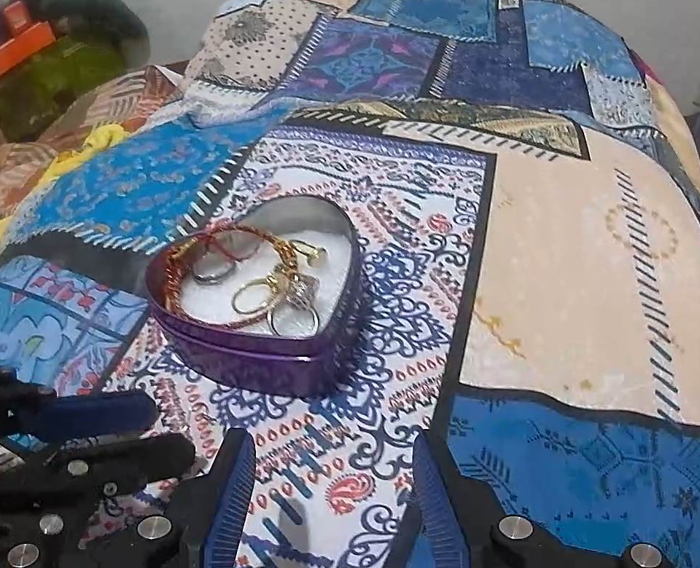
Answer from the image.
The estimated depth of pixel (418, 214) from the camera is 11 inches.
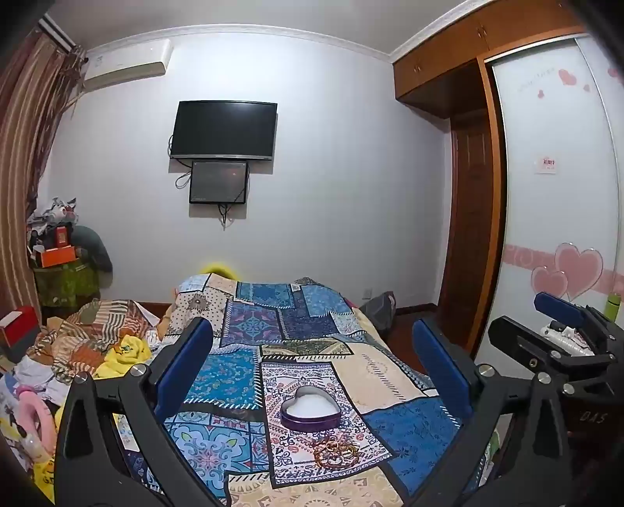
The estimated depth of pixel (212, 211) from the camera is 62 inches.
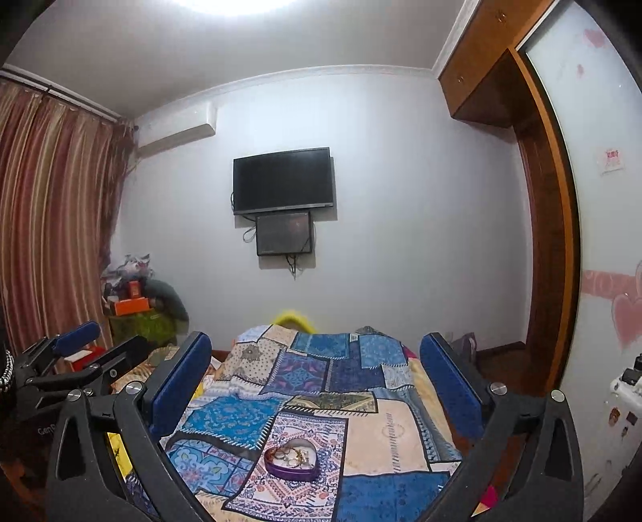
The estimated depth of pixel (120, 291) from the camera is 59 inches.
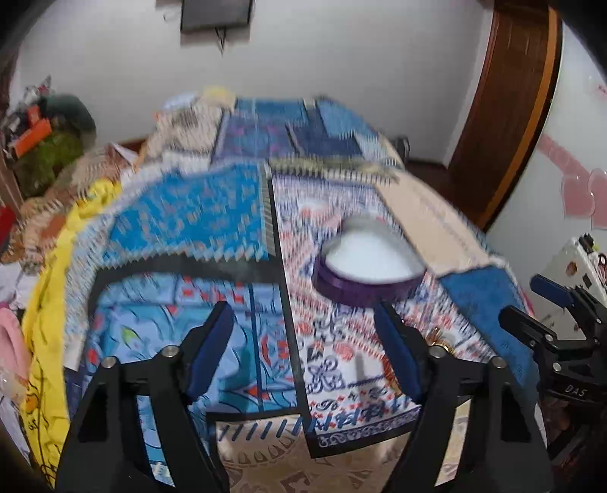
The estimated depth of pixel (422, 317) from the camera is 7 inches.
